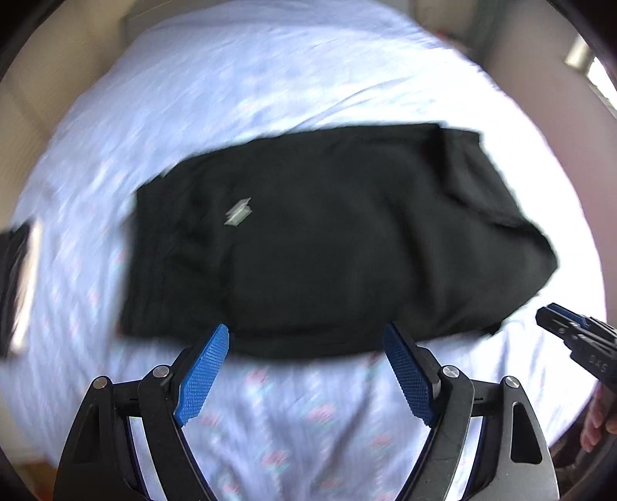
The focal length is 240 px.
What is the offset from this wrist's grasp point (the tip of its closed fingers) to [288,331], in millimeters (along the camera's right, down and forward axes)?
(-13, 20, 51)

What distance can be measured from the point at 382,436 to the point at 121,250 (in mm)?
324

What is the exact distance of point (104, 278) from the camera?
19.7cm

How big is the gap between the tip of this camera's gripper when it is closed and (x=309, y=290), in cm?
6.2

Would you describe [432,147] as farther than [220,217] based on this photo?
Yes

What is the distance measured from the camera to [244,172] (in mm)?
217

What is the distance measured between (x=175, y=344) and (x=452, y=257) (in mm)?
270

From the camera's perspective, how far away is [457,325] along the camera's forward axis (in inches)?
7.22

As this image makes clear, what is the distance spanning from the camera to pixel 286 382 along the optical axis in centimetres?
17.2

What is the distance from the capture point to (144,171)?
0.243 m

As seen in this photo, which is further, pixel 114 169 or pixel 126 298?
pixel 114 169

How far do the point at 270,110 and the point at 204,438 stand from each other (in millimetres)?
387

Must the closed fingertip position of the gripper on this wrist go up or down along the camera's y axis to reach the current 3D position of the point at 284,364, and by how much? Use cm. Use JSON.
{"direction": "down", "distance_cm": 4.7}

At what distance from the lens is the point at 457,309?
18.7cm

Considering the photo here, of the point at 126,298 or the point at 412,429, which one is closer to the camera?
the point at 412,429

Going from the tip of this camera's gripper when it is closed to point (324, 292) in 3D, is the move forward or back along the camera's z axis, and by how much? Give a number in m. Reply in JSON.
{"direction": "forward", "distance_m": 0.061}

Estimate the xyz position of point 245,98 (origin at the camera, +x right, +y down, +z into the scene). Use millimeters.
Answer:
(-90, -245, 285)

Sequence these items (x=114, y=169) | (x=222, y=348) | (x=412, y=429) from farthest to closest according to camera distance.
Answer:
(x=114, y=169) → (x=412, y=429) → (x=222, y=348)

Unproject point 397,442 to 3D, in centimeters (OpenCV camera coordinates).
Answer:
(8.2, 16.0, 15.3)

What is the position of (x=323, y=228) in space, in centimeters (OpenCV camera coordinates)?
(1.6, -2.9, 20.3)

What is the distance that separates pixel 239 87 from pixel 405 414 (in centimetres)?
48.2

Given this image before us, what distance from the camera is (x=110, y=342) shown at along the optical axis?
176 millimetres

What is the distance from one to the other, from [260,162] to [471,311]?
25.9 cm

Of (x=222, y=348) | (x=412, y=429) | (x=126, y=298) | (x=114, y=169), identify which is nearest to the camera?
(x=222, y=348)

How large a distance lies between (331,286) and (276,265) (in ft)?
0.159

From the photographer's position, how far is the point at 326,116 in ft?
0.885

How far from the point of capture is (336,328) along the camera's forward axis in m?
0.184
